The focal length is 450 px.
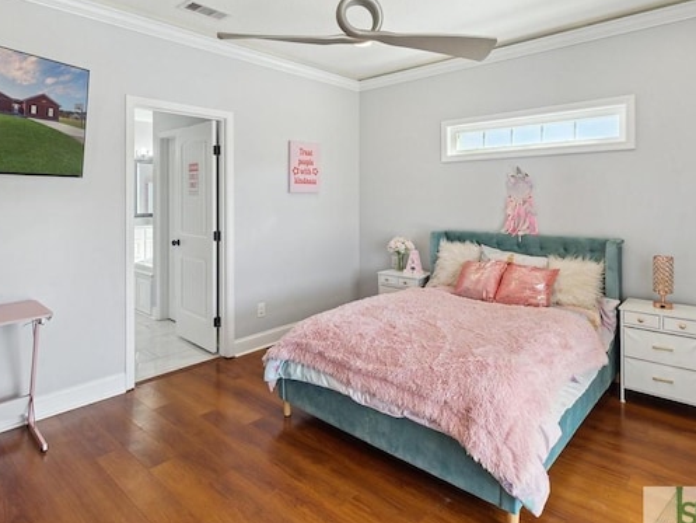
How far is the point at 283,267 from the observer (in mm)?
4484

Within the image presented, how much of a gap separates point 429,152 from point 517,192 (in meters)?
1.04

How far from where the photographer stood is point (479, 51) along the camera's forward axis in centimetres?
221

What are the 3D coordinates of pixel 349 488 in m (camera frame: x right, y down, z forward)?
(0.01, 1.14, 2.28)

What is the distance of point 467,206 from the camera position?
433 centimetres

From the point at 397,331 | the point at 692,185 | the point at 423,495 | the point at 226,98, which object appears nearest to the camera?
the point at 423,495

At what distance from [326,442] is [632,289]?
257 centimetres

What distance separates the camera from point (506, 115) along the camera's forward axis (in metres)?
3.98

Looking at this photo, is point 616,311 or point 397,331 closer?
point 397,331

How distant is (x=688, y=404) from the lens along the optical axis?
3.03m

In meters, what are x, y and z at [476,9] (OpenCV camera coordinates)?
(0.91, -1.79, 3.13)

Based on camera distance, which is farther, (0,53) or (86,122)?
(86,122)

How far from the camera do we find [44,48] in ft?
9.15

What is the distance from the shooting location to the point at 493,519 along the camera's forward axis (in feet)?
6.81

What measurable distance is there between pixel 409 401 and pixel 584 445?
1.27m

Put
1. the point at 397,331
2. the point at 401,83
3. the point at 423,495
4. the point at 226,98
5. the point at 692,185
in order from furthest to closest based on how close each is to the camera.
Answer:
1. the point at 401,83
2. the point at 226,98
3. the point at 692,185
4. the point at 397,331
5. the point at 423,495

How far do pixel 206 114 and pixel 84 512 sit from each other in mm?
2890

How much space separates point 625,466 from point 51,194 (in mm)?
3814

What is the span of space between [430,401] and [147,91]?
2.96m

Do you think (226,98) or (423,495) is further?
(226,98)

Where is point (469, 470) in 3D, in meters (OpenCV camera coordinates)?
(0.55, 0.94, 2.05)

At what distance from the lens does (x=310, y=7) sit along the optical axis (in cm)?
306

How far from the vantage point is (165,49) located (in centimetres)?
339
